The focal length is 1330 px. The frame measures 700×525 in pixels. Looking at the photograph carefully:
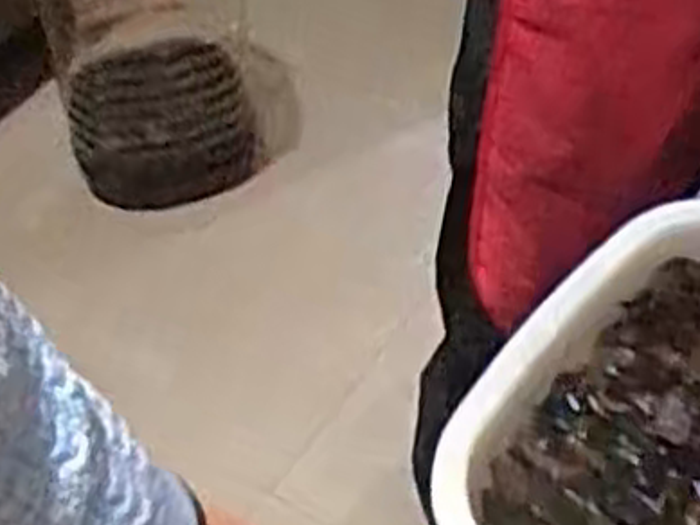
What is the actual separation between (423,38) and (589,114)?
3.201ft

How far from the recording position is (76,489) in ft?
1.012

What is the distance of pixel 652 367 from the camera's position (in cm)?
64.1

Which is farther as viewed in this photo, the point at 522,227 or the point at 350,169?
the point at 350,169

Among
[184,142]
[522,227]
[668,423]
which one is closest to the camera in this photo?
[668,423]

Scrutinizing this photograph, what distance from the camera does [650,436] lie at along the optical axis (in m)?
0.622

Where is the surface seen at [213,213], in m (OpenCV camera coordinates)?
(-0.199, -0.072, 1.955)

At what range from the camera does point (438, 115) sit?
1.757 meters

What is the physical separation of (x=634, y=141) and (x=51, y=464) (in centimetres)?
60.6

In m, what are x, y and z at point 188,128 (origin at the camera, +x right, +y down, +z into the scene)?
(-0.213, -0.177, 1.767)

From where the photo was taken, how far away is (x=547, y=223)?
2.971 ft

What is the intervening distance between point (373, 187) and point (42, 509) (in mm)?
1545

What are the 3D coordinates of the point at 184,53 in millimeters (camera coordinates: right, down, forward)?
(-216, -274, 1749)

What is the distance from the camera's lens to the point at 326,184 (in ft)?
6.164

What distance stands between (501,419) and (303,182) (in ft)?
4.252

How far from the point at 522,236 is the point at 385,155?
0.900m

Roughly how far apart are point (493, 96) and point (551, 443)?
32.6 cm

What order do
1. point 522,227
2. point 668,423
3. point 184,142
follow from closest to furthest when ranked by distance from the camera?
point 668,423 < point 522,227 < point 184,142

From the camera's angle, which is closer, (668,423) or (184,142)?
(668,423)

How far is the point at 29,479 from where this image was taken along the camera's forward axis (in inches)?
11.73

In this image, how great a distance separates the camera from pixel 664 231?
681mm

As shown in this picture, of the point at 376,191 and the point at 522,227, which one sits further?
the point at 376,191

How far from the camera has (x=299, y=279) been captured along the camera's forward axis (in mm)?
1897
